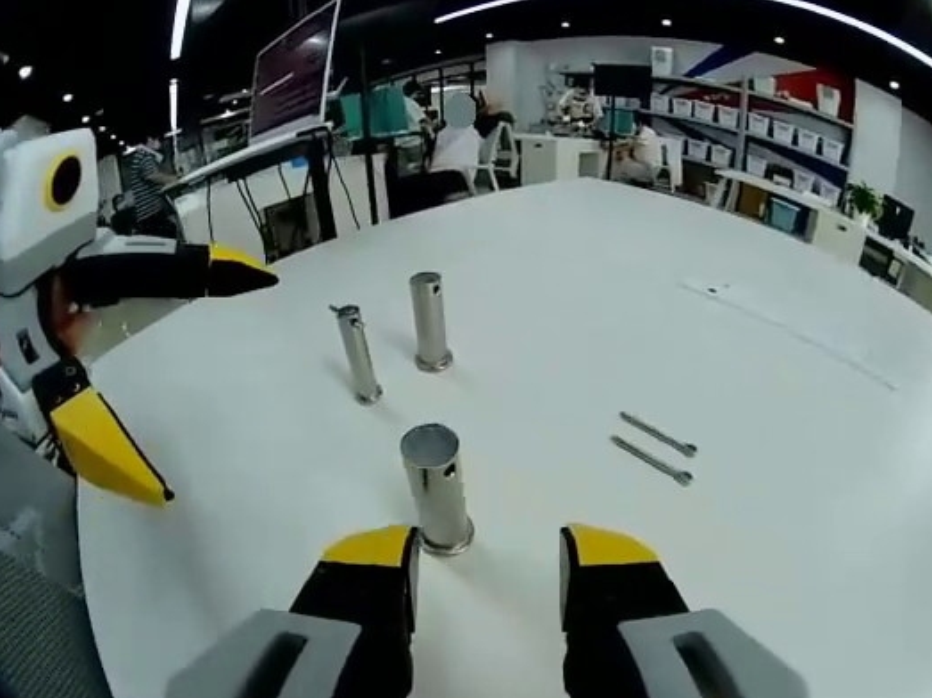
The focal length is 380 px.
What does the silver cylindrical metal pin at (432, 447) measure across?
Edge to edge, the silver cylindrical metal pin at (432, 447) spans 1.7 cm.
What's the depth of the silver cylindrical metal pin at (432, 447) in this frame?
The camera sees the silver cylindrical metal pin at (432, 447) at a depth of 11.8 cm.
